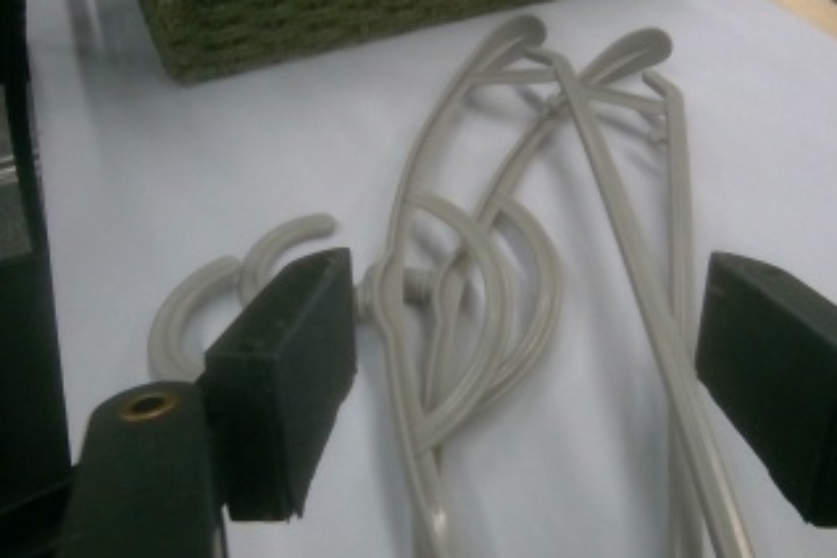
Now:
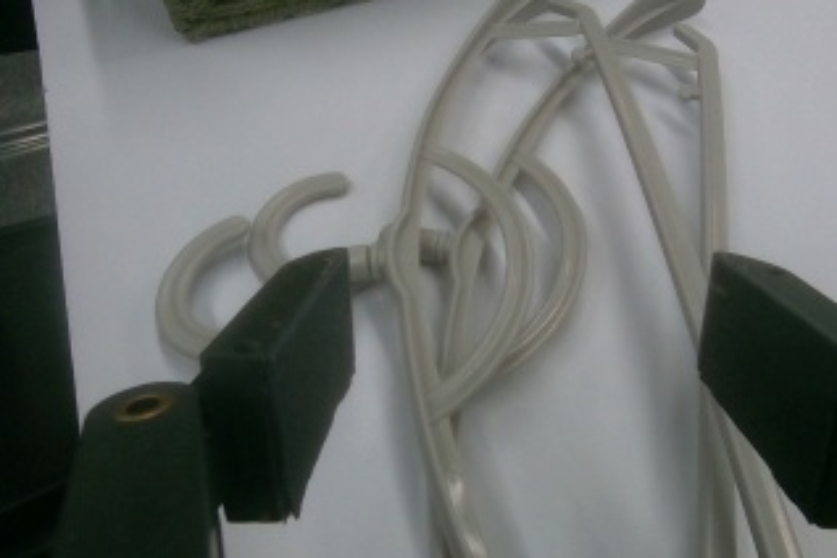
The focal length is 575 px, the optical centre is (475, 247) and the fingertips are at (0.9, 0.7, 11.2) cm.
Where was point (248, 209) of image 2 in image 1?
[238, 249]
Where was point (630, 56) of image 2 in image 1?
[602, 101]
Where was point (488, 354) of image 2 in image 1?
[470, 387]
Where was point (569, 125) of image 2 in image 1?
[545, 167]
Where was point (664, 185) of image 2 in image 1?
[634, 225]
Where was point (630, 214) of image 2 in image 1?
[602, 253]
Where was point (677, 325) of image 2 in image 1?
[647, 359]
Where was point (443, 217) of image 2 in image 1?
[426, 256]
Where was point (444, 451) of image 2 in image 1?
[427, 483]
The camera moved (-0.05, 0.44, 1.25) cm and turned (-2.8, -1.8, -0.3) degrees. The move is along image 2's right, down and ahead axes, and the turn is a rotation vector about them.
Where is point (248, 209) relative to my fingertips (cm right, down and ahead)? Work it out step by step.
In image 1: (238, 249)
Lens distortion: small, but the shift is too small to rely on once the turn is undone
Depth ≈ 24.6 cm
Right of the camera = (x − centre x) × depth / focal length = (248 − 475) × 24.6 / 575 = -9.7 cm
Down from the camera = (y − centre y) × depth / focal length = (209 − 247) × 24.6 / 575 = -1.6 cm
From the fingertips = (right, down, depth) − fingertips = (-9.7, -1.6, 24.6) − (0.9, 0.7, 11.2) = (-10.6, -2.3, 13.4) cm
Between the fingers? no
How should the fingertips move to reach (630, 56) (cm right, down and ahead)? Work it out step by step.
In image 1: (602, 101)
Lens distortion: small, but the shift is too small to rely on once the turn is undone
Depth ≈ 31.2 cm
Right of the camera = (x − centre x) × depth / focal length = (630 − 475) × 31.2 / 575 = 8.4 cm
Down from the camera = (y − centre y) × depth / focal length = (56 − 247) × 31.2 / 575 = -10.4 cm
From the fingertips = (right, down, depth) − fingertips = (8.4, -10.4, 31.2) − (0.9, 0.7, 11.2) = (7.5, -11.1, 20.0) cm
Between the fingers? no
